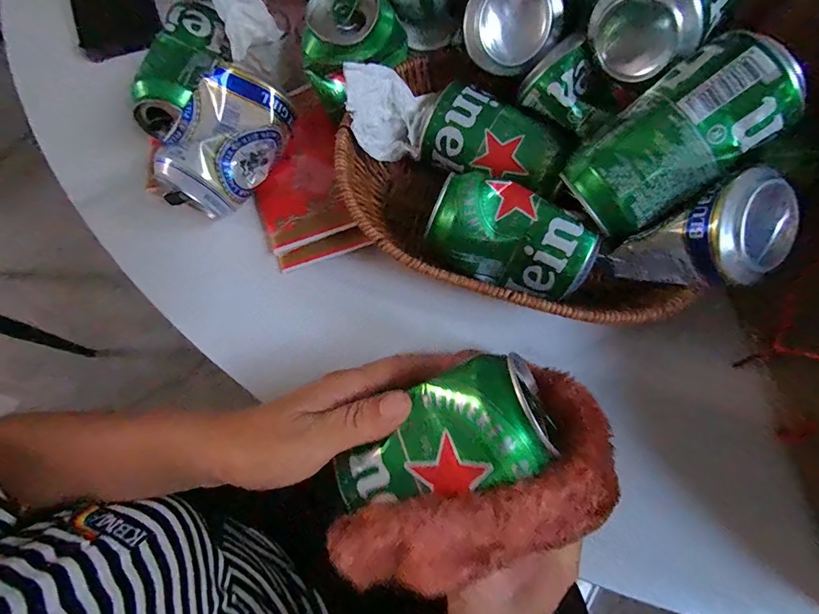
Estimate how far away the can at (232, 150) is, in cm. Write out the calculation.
Edges: (254, 75), (172, 204)
Actual span ~ 11.8 cm
Span in pixels = sqrt((254 - 172)**2 + (204 - 75)**2) = 153 px
Focal length ~ 410 px
Distance = focal length * actual span / span in pixels = 410 * 11.8 / 153 = 31.6 cm
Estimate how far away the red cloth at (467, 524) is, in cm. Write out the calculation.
Edges: (356, 589), (595, 398)
Actual span ~ 14.3 cm
Span in pixels = sqrt((595 - 356)**2 + (589 - 398)**2) = 306 px
Distance = focal length * actual span / span in pixels = 410 * 14.3 / 306 = 19.2 cm
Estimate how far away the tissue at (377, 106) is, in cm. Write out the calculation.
Edges: (381, 65), (381, 161)
Actual span ~ 7.2 cm
Span in pixels = 161 - 65 = 96 px
Distance = focal length * actual span / span in pixels = 410 * 7.2 / 96 = 30.8 cm
